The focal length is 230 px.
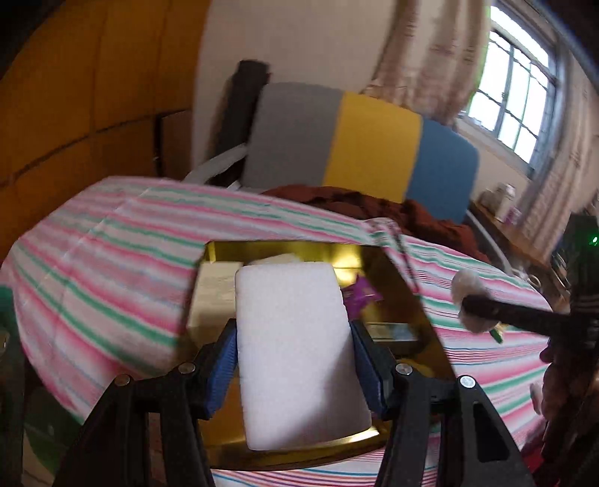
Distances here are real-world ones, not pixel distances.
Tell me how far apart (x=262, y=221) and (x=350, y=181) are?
64.8 centimetres

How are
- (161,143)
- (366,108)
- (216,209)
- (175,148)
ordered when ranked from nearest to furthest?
(216,209), (366,108), (161,143), (175,148)

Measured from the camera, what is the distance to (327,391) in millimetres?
90

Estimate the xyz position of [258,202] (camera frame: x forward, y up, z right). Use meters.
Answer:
(0.515, 0.135, -0.082)

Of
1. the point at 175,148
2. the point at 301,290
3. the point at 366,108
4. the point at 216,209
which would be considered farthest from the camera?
the point at 175,148

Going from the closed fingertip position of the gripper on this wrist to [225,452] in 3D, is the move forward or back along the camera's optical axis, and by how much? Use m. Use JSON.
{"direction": "forward", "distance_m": 0.020}

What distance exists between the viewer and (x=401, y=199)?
3.105 ft

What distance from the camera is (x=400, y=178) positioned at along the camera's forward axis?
908 millimetres

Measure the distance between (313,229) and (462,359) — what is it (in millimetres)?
369

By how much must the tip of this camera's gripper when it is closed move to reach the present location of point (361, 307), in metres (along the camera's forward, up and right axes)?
(0.161, -0.027, 0.088)

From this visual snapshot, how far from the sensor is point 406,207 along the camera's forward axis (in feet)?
2.768

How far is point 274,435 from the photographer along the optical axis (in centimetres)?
7.7

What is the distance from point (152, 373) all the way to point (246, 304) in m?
0.184

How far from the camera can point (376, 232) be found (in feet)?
1.657

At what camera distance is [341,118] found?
2.797 ft

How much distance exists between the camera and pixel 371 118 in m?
0.831

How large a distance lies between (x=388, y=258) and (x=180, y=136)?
132.1cm

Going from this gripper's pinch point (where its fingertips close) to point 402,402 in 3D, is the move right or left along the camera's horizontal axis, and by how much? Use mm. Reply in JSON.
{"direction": "right", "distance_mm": 35}

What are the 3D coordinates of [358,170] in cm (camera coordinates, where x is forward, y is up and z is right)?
(92.9, 39.6, 27.8)

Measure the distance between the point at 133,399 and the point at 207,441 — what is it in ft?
0.425

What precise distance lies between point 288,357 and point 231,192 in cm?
51.5

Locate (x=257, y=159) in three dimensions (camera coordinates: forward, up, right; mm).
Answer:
(989, 473, -173)

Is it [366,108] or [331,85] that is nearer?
[366,108]

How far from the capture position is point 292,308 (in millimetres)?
114

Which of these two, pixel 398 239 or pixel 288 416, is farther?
pixel 398 239

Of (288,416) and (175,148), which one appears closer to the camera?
(288,416)

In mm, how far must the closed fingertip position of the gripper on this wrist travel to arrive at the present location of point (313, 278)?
28
